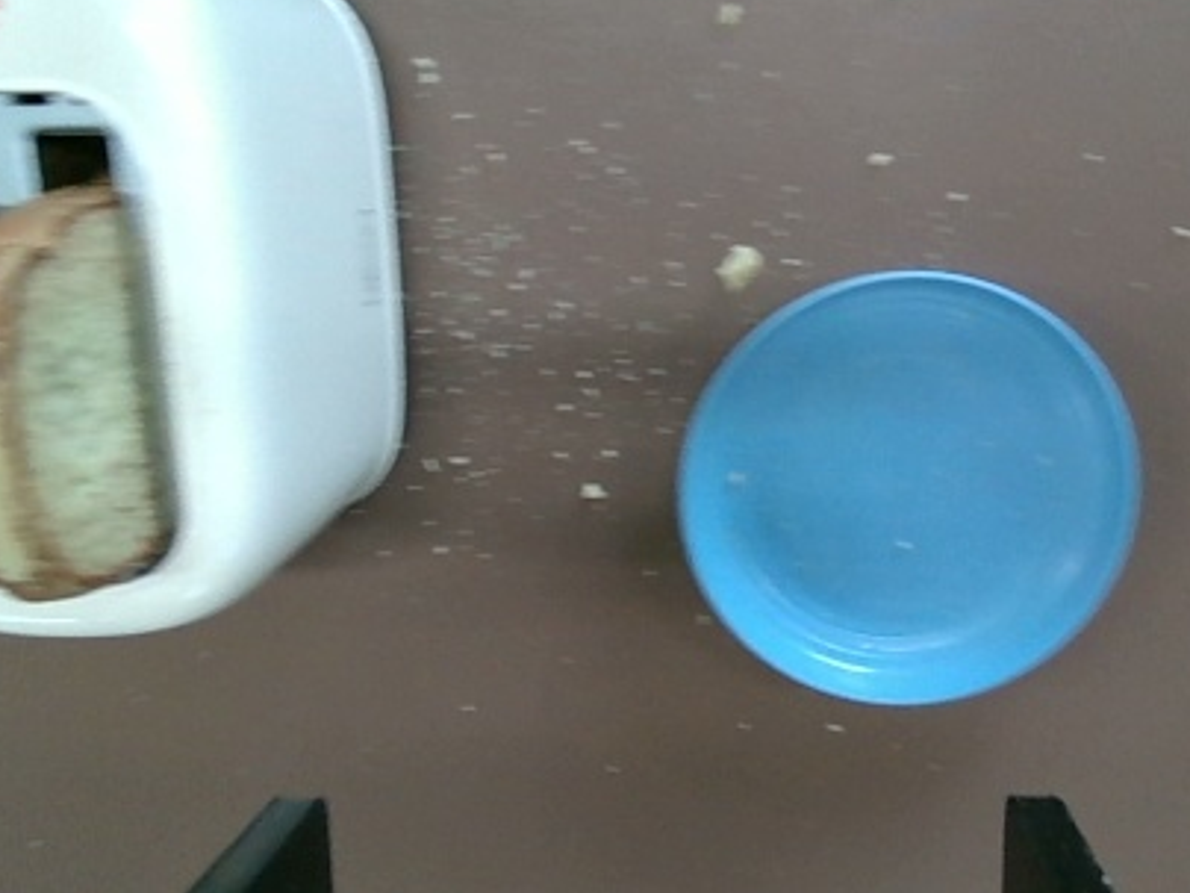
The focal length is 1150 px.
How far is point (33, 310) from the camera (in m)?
0.292
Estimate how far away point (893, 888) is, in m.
0.570
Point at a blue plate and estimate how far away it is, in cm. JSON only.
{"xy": [914, 452], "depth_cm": 51.2}
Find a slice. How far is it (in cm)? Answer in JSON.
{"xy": [48, 414], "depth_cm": 30.4}
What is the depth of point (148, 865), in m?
0.564
